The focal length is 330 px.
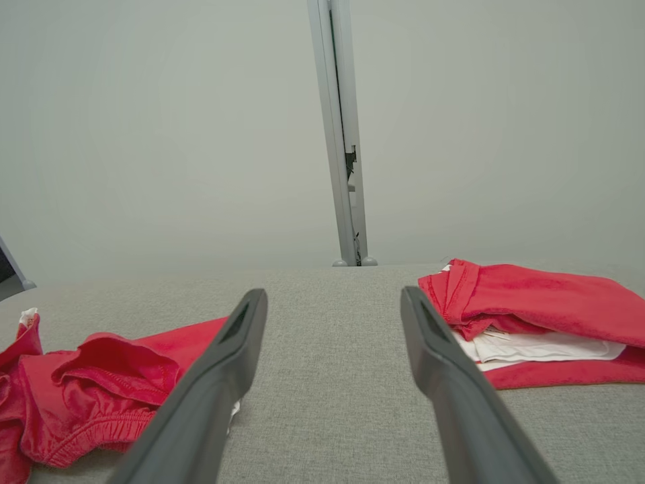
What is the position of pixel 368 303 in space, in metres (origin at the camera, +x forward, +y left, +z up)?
(0.386, -0.054, -0.073)

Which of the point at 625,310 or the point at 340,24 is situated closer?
the point at 625,310

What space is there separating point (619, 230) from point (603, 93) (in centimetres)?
28.4

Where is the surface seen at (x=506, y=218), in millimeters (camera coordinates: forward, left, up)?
(706, -395, 51)

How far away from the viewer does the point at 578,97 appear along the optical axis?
598 mm

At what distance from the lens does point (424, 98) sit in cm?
64.7

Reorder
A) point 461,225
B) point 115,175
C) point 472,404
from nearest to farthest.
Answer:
point 472,404 < point 461,225 < point 115,175

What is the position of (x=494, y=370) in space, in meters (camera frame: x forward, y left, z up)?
(0.257, -0.139, -0.103)

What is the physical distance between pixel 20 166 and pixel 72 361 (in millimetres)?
882

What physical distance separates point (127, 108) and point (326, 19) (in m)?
0.458

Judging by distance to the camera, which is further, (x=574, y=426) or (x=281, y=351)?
(x=281, y=351)

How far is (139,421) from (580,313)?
13.97 inches

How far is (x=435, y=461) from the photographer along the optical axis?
0.205 meters

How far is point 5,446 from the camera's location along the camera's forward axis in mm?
212

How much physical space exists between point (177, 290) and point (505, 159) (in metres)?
0.648

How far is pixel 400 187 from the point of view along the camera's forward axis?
72.4 centimetres

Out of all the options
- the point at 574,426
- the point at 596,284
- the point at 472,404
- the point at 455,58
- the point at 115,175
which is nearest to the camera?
the point at 472,404

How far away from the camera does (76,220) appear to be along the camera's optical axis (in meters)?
0.880

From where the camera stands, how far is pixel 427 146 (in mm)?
680

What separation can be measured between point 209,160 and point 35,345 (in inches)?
22.13

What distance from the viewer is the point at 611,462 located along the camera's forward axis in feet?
0.623

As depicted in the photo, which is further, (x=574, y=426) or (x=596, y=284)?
(x=596, y=284)

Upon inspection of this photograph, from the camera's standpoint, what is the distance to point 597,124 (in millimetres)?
608
